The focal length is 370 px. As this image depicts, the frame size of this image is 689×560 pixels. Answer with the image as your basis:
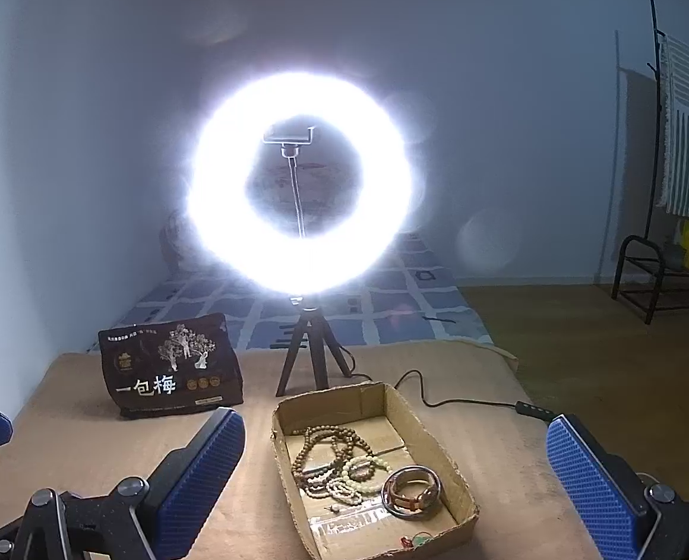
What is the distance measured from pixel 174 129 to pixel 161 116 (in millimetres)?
120

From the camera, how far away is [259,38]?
142.3 cm

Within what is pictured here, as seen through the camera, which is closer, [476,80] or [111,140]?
[111,140]

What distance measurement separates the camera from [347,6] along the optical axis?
1375 millimetres

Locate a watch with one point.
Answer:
(412, 490)

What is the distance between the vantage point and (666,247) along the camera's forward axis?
4.295ft

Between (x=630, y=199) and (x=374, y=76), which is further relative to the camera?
(x=630, y=199)

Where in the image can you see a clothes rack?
(654,120)

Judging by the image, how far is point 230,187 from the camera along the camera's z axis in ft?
1.502

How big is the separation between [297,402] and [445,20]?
5.796ft

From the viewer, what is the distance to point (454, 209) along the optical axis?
1721 millimetres

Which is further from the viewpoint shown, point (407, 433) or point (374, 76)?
point (374, 76)

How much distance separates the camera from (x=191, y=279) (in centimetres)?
120.5

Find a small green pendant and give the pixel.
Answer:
(420, 540)

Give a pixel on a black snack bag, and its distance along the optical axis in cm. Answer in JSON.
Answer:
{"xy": [170, 367], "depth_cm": 53.4}

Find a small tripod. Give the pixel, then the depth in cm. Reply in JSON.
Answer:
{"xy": [315, 339], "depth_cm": 52.1}

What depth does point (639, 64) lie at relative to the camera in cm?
134.7

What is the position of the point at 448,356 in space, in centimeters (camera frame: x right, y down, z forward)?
(19.9, 14.7, 67.7)

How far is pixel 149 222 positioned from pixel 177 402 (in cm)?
84.6

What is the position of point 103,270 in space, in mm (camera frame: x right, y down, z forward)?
(-702, -39, 890)

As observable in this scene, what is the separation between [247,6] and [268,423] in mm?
1788

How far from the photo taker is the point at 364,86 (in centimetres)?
152.0

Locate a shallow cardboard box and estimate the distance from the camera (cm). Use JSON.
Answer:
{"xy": [437, 462], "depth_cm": 38.2}
